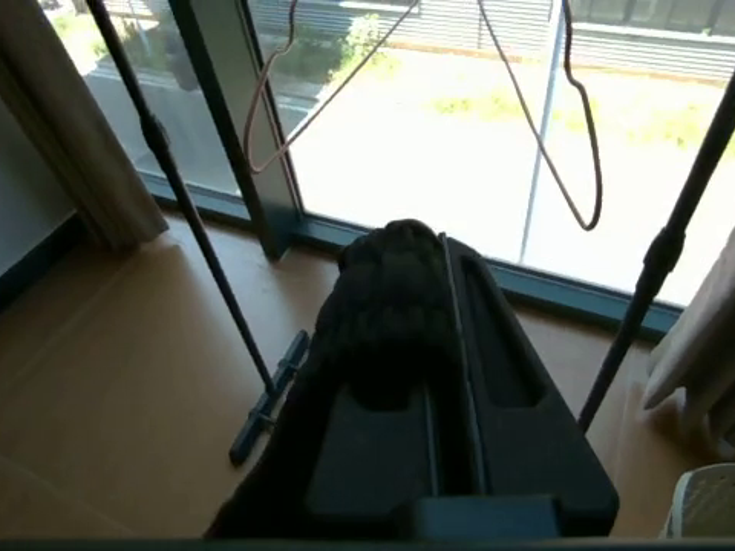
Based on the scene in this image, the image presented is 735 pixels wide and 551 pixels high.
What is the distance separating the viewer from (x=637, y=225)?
1.18 m

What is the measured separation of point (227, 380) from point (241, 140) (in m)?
0.67

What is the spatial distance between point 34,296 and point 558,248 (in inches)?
65.64

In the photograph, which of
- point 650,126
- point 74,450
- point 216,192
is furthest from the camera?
point 216,192

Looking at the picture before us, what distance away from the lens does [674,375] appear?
3.533ft

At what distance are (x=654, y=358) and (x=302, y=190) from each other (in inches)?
46.20

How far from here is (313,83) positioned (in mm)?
1338

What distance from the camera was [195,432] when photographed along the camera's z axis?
131.3 centimetres

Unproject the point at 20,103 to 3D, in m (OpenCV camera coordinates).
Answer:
(-0.966, -0.481, 1.405)

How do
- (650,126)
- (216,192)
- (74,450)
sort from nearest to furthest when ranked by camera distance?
(650,126), (74,450), (216,192)

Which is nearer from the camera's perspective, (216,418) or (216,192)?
(216,418)

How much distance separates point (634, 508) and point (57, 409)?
1502 millimetres

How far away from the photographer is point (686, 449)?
113.7 cm

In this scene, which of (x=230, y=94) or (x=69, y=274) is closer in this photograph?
(x=230, y=94)

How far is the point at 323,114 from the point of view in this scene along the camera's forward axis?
1.40 metres

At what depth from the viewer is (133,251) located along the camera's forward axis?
1.74 meters

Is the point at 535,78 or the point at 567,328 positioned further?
the point at 567,328

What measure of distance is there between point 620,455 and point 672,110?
31.05 inches

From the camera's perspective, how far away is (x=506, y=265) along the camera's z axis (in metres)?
1.46

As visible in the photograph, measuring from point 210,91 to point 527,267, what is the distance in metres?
0.99

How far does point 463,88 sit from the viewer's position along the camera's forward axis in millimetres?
1132

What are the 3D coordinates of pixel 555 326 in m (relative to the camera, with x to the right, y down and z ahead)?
(0.534, 0.145, 1.376)

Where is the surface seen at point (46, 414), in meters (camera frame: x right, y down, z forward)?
(-0.882, 0.382, 1.386)
